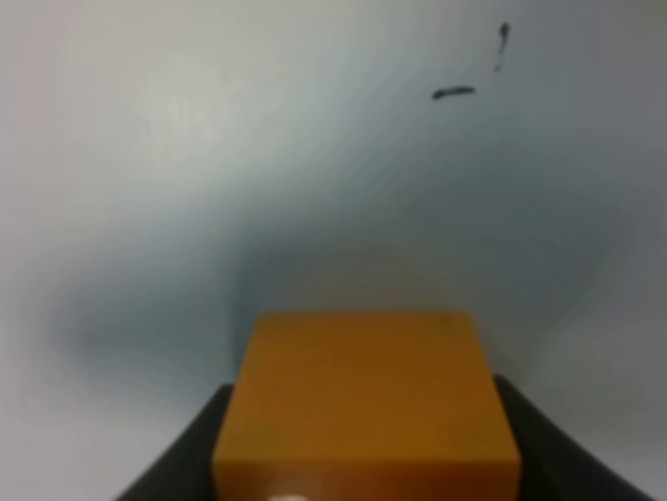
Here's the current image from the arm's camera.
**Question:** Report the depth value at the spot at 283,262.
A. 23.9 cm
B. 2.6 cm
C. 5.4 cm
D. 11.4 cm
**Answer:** D. 11.4 cm

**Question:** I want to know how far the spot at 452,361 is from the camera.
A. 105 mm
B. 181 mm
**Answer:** A. 105 mm

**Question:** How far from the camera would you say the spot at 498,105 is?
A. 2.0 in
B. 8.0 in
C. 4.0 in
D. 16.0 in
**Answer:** C. 4.0 in

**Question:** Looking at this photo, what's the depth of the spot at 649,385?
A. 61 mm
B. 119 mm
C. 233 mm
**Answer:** B. 119 mm

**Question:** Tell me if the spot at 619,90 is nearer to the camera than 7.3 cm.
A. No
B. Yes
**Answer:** A. No

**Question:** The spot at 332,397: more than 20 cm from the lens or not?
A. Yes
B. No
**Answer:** B. No

